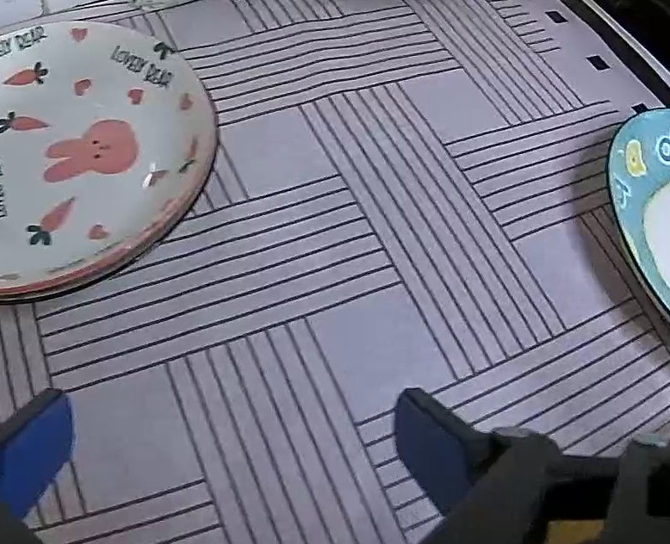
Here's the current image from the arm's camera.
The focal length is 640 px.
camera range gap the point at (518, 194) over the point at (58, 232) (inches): 2.8
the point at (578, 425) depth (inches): 12.2
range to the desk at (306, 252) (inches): 13.6
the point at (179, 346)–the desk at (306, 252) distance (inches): 3.4
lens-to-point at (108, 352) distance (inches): 11.9
